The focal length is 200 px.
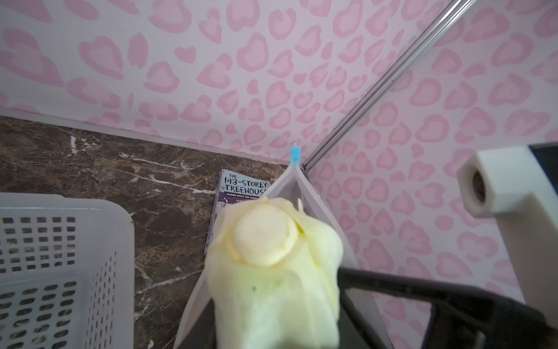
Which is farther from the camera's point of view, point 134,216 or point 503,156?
point 134,216

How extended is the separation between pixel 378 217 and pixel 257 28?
57.4 centimetres

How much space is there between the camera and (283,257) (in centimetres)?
6.4

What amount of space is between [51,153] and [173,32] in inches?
10.69

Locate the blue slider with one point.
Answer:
[295, 153]

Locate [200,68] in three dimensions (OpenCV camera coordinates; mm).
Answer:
(-145, -201, 397)

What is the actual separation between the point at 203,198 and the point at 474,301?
409 millimetres

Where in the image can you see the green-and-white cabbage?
[272, 272]

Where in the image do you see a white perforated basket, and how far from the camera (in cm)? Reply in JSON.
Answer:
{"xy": [60, 256], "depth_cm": 22.4}

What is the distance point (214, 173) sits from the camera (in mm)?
481

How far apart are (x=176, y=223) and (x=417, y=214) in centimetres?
59.5

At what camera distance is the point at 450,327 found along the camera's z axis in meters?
0.09

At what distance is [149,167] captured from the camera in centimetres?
39.3

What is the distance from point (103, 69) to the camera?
13.43 inches

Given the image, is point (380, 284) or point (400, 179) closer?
point (380, 284)

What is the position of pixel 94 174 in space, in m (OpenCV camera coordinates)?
(-0.298, 0.001, 0.329)

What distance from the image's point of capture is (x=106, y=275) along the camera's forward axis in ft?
0.69

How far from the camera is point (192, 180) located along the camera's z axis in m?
0.43

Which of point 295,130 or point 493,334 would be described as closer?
point 493,334

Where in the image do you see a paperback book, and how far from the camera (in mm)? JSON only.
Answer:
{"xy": [241, 187], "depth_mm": 470}

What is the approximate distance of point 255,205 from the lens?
0.08 m
